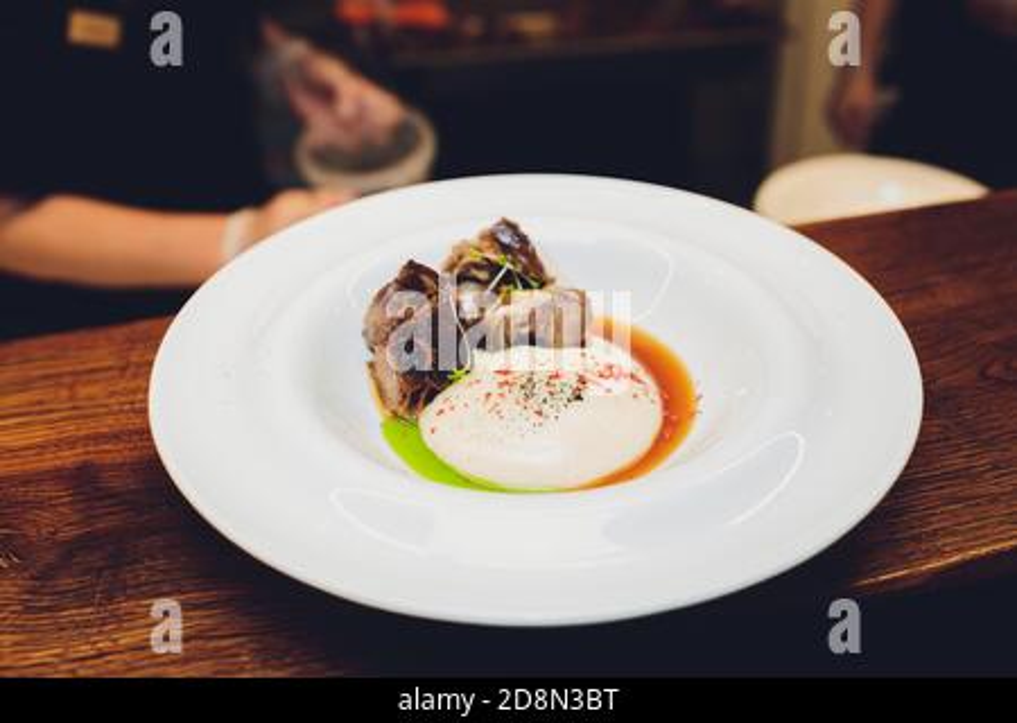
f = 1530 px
Question: what's the real distance the red-orange sauce seen at (667, 389) to the roasted meat seen at (464, 315)
[1] 6.1 inches [2] 11.1 inches [3] 3.3 inches
Answer: [3]

Question: Estimate how far from the lens the point at (227, 593) is.
[1] 6.8 inches [2] 19.2 inches [3] 11.4 inches
Answer: [2]

Question: depth from camera for the creamy white mousse seen at (545, 416)
[1] 22.9 inches [2] 45.6 inches
Answer: [1]

Question: Which has more distance from the camera: the white plate in background seen at (857, 188) or the green puree streak seen at (428, 459)?
[1] the white plate in background [2] the green puree streak
Answer: [1]

Question: For this image, determine the depth of the roasted meat seen at (464, 315).
[1] 49.8 inches [2] 23.5 inches
Answer: [2]

Question: I'd like to know the distance between the creamy white mousse seen at (545, 416) and the white plate in background seen at (857, 188).
[1] 12.8 inches [2] 7.5 inches
Answer: [1]

Question: In this image, is the red-orange sauce seen at (667, 389) over 60 inches away from the camera?
[1] Yes [2] No
Answer: [2]

Question: How far does the green puree streak seen at (428, 459) sit from the point at (939, 360)?
[1] 3.6 inches [2] 16.7 inches [3] 7.7 inches [4] 36.3 inches
Answer: [3]

